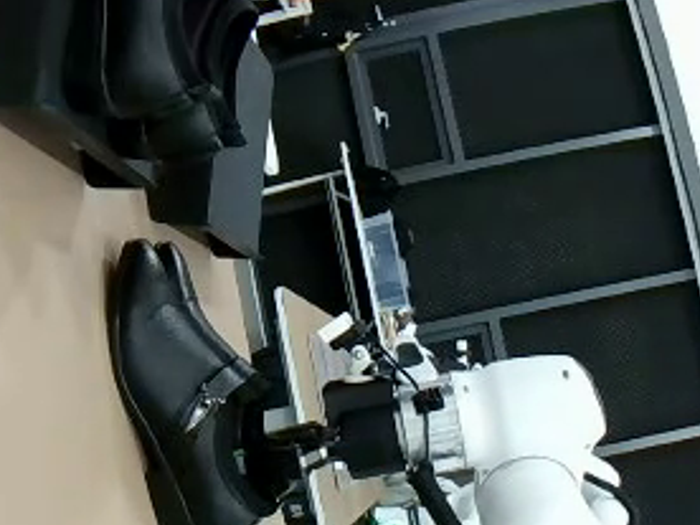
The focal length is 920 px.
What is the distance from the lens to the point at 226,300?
3.858 feet

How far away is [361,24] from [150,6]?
17.293ft

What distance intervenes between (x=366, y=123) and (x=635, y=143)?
161.9 centimetres

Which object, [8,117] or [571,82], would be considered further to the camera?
[571,82]

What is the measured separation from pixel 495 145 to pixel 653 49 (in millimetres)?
1091

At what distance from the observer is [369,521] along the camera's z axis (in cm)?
269.8

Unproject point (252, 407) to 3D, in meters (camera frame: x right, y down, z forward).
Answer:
(-0.091, 0.131, 0.833)

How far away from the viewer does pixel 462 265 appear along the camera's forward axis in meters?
5.284

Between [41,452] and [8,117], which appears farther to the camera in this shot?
[8,117]

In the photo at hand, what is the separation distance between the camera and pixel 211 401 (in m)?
0.762

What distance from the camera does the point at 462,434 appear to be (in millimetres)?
767

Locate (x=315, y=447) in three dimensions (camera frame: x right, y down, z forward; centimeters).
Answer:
(-3.2, 16.6, 81.6)

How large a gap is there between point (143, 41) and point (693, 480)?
479.3 cm

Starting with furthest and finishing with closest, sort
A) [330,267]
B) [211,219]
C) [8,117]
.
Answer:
[330,267] > [211,219] > [8,117]

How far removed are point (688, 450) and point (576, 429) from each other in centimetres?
443.0

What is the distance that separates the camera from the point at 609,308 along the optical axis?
16.512ft

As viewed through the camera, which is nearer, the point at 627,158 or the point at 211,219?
the point at 211,219

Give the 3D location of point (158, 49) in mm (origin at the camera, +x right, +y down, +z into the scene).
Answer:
(-129, -144, 598)

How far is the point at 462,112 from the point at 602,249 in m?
1.175

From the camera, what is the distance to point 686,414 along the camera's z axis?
15.804 ft

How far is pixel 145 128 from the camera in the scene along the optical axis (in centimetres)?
67.7

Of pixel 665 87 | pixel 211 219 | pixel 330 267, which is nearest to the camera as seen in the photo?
pixel 211 219

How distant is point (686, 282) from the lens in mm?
4963
